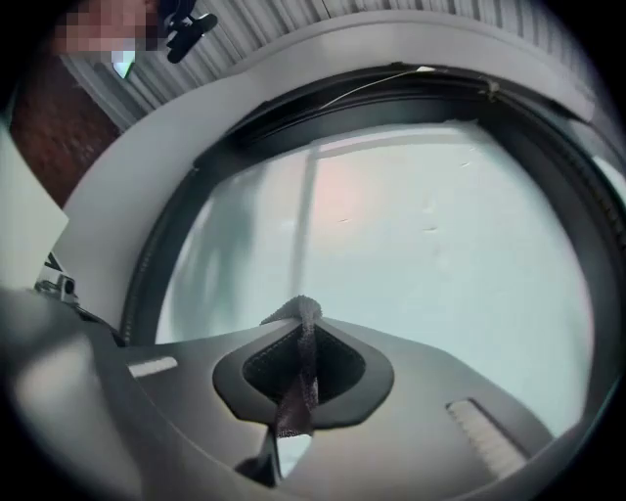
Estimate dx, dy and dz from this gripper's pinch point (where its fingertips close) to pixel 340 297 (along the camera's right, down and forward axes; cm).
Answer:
(3.7, -0.3, 3.4)

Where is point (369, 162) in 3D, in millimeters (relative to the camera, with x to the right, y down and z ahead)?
(96, -140, 215)

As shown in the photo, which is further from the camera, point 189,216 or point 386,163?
point 189,216

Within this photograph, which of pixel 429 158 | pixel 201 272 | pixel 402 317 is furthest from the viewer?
pixel 201 272

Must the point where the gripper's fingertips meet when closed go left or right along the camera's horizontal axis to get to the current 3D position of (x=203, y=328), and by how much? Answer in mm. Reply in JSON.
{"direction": "left", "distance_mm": 169}

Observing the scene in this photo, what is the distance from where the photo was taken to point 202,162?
1.223 feet

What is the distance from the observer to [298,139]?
31.1 centimetres

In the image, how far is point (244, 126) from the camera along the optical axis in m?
0.295

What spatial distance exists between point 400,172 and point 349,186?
79mm

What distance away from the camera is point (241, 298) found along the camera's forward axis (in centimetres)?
19.0

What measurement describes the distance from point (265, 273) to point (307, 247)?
67 millimetres

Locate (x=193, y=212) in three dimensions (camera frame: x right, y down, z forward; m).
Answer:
(-0.385, -0.114, 0.402)

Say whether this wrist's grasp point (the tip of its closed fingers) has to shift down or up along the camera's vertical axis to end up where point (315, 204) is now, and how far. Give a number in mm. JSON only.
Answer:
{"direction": "up", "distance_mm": 117}

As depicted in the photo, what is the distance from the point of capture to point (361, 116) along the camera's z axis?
0.796 feet

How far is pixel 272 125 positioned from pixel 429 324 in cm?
42.6

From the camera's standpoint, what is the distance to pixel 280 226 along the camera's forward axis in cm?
22.2

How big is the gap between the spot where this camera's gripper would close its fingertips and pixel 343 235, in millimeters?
105

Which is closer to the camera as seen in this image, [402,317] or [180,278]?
[402,317]

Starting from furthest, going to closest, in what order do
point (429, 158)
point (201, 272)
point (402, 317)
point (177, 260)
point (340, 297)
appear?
point (177, 260), point (201, 272), point (429, 158), point (340, 297), point (402, 317)

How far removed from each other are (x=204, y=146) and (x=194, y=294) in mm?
646

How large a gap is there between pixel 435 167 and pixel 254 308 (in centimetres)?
32.0

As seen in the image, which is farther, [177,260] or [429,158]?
[177,260]

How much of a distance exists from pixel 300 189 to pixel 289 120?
171 mm

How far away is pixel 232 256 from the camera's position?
238 mm

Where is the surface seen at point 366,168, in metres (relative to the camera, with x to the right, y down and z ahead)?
(0.088, -0.126, 0.211)

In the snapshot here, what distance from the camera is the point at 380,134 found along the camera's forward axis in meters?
0.243

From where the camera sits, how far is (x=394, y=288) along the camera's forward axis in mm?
124
